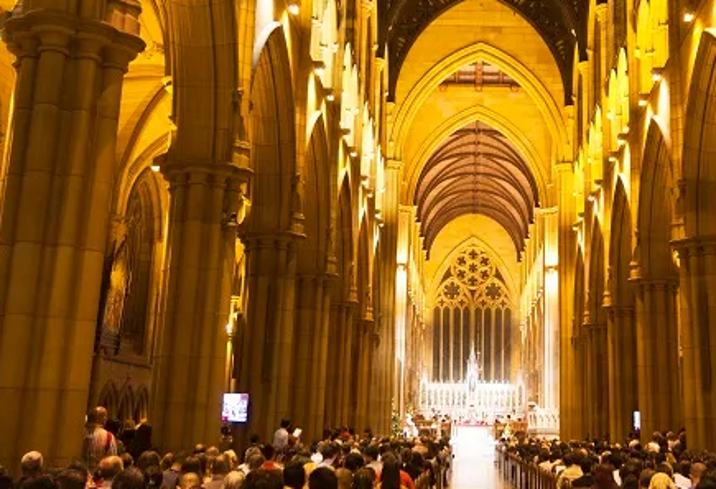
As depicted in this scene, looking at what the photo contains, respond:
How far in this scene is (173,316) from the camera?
1258 centimetres

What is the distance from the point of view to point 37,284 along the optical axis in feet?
26.8

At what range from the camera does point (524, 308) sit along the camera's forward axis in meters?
56.6

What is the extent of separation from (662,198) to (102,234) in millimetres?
14461

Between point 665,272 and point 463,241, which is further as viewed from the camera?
point 463,241

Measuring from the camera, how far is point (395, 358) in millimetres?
42439

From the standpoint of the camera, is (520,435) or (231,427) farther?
(520,435)

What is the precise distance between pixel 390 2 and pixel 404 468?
2383 cm

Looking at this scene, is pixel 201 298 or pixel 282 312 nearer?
pixel 201 298

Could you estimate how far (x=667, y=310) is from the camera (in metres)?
20.3

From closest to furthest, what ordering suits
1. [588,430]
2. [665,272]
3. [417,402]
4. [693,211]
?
[693,211] < [665,272] < [588,430] < [417,402]

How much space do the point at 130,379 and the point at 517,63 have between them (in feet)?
60.7

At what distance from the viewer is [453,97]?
42.9m

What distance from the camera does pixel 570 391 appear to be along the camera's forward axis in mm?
35822

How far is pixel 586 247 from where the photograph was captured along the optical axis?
30722 millimetres

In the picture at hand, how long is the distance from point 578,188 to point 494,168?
22614mm

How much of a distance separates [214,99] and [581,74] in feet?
73.3

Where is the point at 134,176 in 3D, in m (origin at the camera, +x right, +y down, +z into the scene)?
(-5.38, -1.70, 25.74)

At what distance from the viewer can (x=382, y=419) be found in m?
39.0

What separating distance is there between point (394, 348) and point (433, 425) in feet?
26.9

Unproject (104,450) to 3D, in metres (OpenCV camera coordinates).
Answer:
(-2.50, 2.06, 10.87)

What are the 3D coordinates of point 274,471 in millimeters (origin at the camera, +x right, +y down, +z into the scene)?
(-507, 1439, 6696)

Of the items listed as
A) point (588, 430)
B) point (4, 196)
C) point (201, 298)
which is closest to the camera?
point (4, 196)
